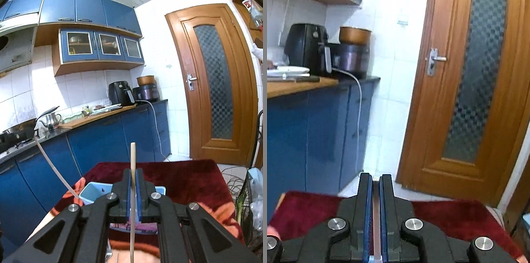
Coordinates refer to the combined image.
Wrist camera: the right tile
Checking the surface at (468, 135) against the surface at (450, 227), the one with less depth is the surface at (450, 227).
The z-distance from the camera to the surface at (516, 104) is 1.37 m.
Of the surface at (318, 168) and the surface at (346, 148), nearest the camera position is the surface at (318, 168).
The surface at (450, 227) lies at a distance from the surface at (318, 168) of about 0.80 m.
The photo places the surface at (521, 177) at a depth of 1.36 m.
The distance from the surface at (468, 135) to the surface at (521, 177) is 0.49 m.
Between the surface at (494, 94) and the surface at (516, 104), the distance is 0.18 m.
